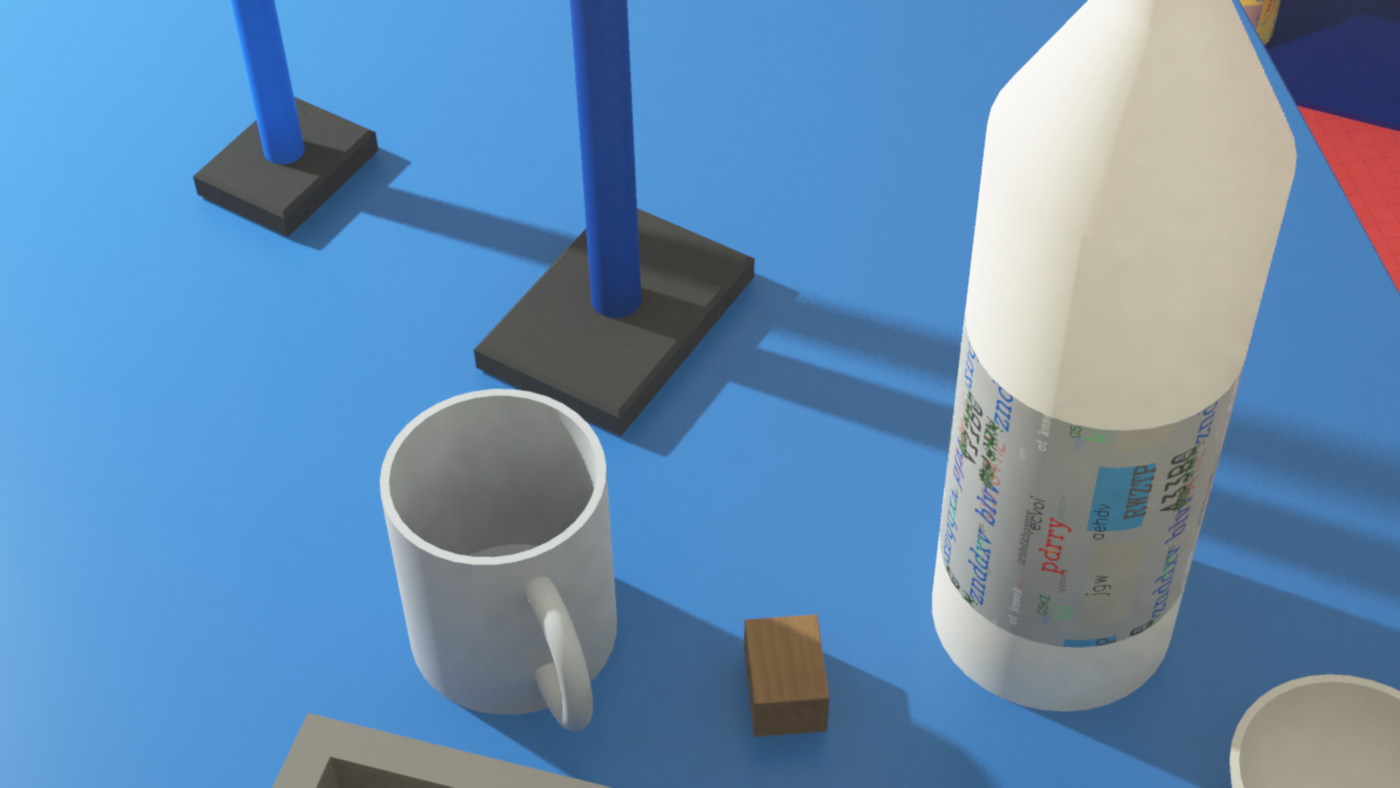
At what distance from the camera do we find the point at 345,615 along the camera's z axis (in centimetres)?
79.9

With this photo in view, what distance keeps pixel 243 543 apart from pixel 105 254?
17.5 centimetres

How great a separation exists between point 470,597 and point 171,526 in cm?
16.8

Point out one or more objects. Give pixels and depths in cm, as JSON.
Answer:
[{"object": "block", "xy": [786, 675], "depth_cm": 75.3}]

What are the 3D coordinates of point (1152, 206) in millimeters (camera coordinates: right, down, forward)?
(123, -51, 588)

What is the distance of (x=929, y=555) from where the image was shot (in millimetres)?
813

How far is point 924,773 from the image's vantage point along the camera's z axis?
75.1 cm

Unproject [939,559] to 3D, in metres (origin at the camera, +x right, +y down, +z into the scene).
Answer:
(0.085, 0.059, 0.770)

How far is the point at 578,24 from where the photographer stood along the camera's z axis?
0.765 metres

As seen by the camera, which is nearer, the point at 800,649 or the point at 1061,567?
the point at 1061,567

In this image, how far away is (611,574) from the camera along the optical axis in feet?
2.501

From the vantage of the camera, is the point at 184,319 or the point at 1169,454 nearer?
the point at 1169,454

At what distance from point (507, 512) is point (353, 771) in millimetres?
191

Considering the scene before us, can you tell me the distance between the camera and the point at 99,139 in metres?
0.972

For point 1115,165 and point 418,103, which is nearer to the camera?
point 1115,165

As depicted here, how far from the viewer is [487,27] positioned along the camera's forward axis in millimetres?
1021

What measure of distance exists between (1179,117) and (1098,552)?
0.563 feet

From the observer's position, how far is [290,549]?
819 millimetres
